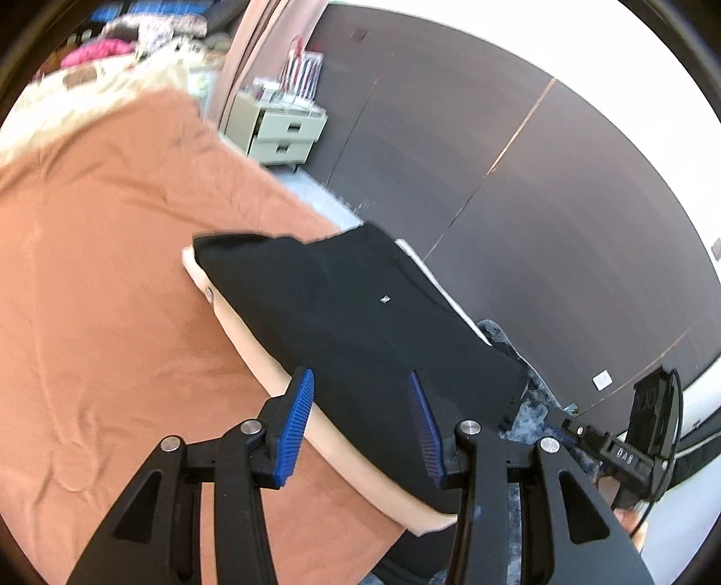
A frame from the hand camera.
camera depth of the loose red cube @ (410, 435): No loose red cube visible
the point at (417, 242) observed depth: 125.9cm
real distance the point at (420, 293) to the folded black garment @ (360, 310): 9.6cm
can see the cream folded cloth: Yes
